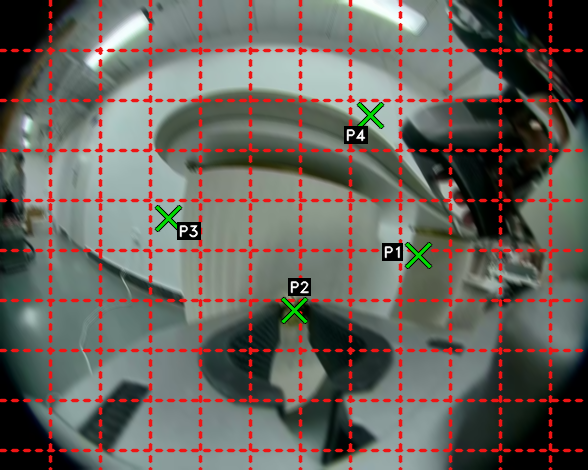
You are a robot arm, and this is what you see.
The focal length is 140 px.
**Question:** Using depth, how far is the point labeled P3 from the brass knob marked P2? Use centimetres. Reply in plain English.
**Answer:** As the crow flies, the point labeled P3 to the brass knob marked P2 is 97.4 centimetres.

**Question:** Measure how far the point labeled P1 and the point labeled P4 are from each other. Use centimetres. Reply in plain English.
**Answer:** A straight line from the point labeled P1 to the point labeled P4 would be 92.8 centimetres long.

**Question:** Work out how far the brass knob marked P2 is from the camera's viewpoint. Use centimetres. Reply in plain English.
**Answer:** The picture puts the brass knob marked P2 at a depth of 8.8 centimetres.

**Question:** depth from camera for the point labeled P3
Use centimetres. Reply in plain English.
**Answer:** The point labeled P3 lies at roughly 67.3 centimetres from the camera.

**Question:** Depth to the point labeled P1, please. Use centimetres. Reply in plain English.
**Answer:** The estimated depth of the point labeled P1 from the camera is 46.1 centimetres.

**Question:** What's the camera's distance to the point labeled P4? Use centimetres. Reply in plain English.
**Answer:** The point labeled P4 has a depth from the camera of 69.5 centimetres.

